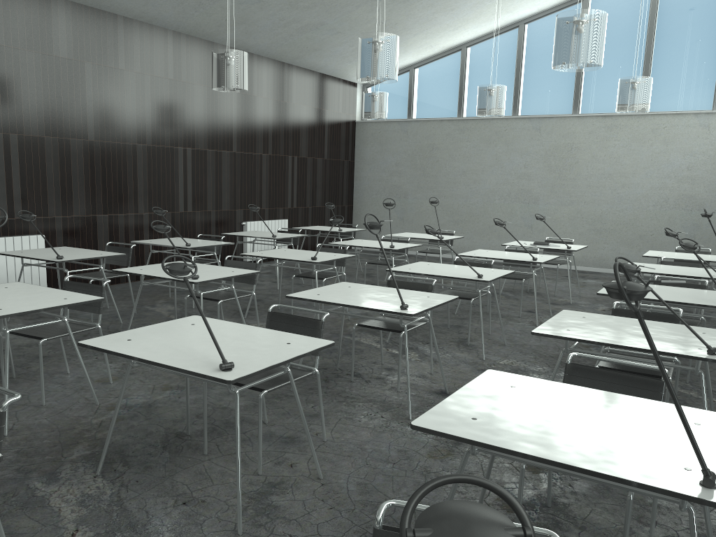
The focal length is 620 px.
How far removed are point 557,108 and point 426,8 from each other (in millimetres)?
2908

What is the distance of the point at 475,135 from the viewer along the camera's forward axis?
36.2ft

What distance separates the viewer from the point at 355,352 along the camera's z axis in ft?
16.5

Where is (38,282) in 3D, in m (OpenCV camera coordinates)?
(-3.51, 0.15, 6.80)

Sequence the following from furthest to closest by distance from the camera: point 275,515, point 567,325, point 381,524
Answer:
point 567,325
point 275,515
point 381,524

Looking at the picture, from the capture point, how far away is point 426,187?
11.6 m

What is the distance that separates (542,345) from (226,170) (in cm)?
567

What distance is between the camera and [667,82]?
9.63 m

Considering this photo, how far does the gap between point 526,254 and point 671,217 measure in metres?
4.30

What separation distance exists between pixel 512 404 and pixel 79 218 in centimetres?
646

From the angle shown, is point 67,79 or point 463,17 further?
point 463,17

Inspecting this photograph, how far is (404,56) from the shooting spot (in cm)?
1124

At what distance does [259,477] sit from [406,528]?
239 cm

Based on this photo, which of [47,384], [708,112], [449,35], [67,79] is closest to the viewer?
[47,384]

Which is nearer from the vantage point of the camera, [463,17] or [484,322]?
[484,322]

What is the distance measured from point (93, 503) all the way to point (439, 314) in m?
4.41

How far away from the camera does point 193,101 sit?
338 inches

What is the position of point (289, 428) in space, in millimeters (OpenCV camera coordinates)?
(-382, 900, 3478)

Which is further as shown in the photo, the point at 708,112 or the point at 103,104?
the point at 708,112

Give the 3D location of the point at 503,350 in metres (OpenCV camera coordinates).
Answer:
(1.22, 0.69, 5.22)

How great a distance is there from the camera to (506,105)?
10.9m

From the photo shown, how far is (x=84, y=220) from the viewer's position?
7.30m

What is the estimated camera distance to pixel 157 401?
3.83 meters
